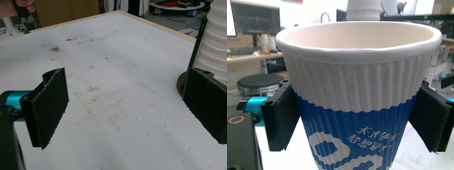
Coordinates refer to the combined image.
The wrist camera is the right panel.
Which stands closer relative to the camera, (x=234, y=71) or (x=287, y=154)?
(x=287, y=154)

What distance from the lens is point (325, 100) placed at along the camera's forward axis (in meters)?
0.060

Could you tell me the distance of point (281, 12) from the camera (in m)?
2.785

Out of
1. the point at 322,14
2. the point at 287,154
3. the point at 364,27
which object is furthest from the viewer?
the point at 322,14

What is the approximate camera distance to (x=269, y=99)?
3.01 inches

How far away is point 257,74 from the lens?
47.13 inches

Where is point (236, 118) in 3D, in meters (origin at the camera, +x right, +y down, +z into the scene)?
(-0.045, 0.014, 0.065)

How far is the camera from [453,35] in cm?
250.1

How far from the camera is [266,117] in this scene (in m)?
0.072

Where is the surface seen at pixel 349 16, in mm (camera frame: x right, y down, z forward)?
(19, -150, 336)

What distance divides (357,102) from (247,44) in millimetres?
2509

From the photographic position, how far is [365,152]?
7.2cm

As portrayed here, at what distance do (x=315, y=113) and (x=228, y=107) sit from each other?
2076 millimetres

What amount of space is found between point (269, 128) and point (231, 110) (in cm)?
198.6

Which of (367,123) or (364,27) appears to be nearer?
(367,123)

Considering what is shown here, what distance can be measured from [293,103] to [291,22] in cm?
324.0

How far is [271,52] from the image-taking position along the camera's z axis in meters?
1.501
